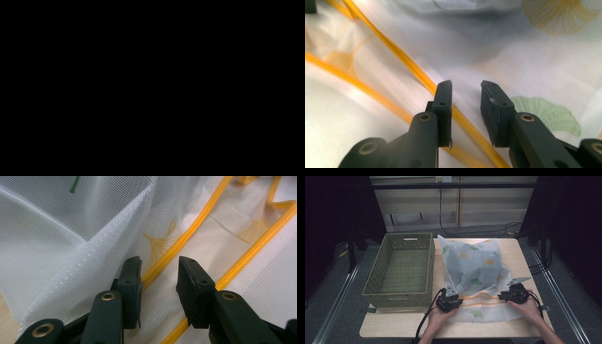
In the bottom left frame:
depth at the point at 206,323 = 7.6 centimeters
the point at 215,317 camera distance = 7.0 centimeters
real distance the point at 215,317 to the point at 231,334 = 1.7 centimeters
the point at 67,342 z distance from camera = 6.1 centimeters
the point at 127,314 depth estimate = 7.5 centimeters
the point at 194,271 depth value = 8.3 centimeters
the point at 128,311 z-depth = 7.5 centimeters
